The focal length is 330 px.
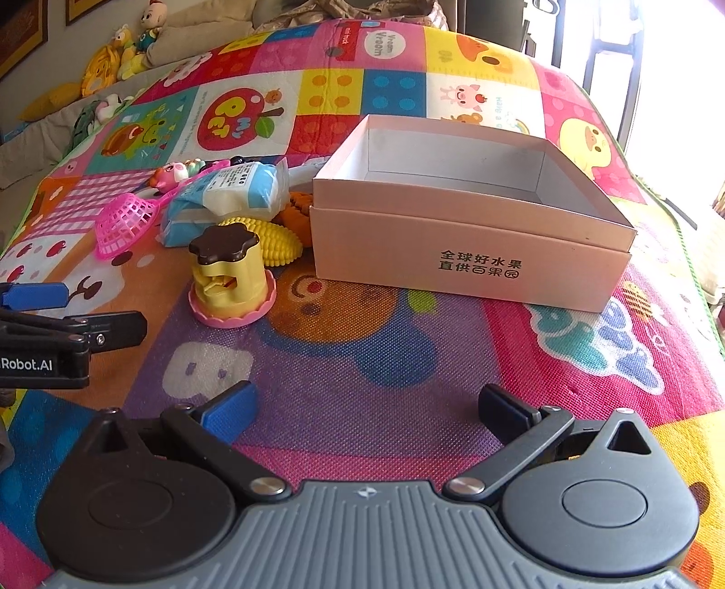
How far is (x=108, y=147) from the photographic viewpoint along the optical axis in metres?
0.44

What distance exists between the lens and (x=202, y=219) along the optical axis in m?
0.23

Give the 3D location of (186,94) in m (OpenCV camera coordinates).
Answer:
(-0.336, -0.397, 0.470)

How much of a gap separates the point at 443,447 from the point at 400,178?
28.8 cm

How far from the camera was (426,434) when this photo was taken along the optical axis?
14.3 centimetres

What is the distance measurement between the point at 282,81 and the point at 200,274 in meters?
0.46

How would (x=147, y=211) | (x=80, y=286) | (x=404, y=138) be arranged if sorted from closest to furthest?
(x=80, y=286) < (x=147, y=211) < (x=404, y=138)

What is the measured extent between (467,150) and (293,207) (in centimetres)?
20.6

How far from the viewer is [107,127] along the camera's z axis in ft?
1.50

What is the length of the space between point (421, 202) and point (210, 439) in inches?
5.87

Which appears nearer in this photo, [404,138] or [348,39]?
[404,138]

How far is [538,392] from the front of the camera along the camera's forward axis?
0.15 meters

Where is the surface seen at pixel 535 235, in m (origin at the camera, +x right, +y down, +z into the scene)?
(0.094, -0.040, 0.170)

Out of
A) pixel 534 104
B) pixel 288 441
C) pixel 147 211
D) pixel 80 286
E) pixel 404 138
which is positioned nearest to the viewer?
pixel 288 441

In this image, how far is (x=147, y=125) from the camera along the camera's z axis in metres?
0.47

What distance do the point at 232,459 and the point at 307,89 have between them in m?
0.56

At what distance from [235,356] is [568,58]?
12.713ft

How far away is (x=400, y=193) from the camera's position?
0.17 meters

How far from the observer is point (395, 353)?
17.7 centimetres

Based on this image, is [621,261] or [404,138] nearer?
[621,261]

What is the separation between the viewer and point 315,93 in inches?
18.02

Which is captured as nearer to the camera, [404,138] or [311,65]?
[404,138]

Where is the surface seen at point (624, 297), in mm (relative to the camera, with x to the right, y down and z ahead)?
(202, -7, 209)
